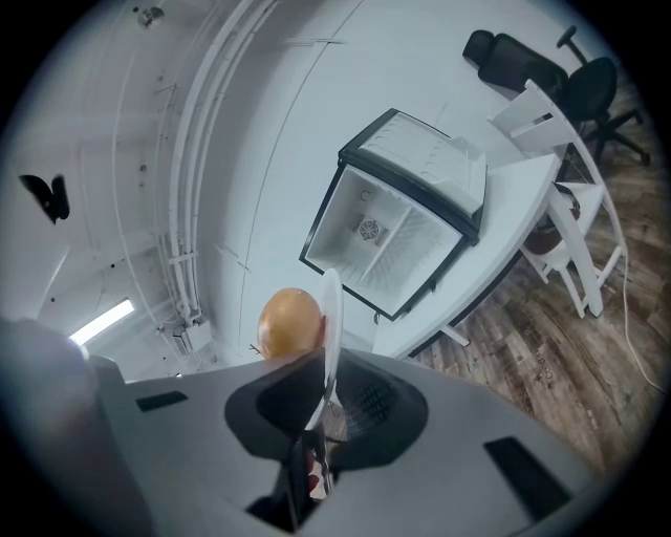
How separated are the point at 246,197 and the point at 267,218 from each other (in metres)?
0.35

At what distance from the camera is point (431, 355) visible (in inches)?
45.01

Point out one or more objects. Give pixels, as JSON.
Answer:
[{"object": "food", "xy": [290, 324]}, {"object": "plate", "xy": [330, 310]}, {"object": "fridge", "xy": [397, 233]}]

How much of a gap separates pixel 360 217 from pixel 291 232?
874 mm

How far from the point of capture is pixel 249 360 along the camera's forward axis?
2881 mm

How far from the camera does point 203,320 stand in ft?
8.44

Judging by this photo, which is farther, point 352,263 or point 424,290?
point 352,263

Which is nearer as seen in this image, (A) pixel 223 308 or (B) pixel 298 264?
(B) pixel 298 264

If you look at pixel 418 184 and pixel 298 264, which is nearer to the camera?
pixel 418 184

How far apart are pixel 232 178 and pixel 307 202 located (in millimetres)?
983

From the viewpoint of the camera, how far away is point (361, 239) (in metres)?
0.73

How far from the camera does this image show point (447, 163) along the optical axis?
37.4 centimetres

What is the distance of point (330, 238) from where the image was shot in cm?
74.6

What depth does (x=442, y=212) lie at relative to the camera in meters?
0.38

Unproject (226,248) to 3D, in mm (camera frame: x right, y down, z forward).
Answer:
(-1332, -268, 1812)

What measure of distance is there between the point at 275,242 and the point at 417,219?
1.30 m

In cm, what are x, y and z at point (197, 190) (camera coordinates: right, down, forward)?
(-152.2, -89.7, 138.2)

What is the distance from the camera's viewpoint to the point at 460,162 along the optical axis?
376 millimetres
